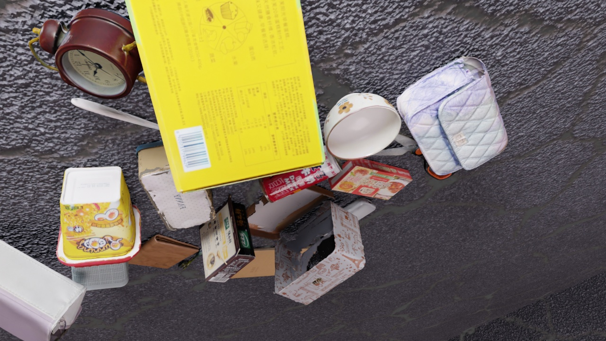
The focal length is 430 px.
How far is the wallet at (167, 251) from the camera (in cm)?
87.0
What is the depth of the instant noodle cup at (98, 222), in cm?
64.4
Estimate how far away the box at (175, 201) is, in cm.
66.9
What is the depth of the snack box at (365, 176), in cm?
82.0
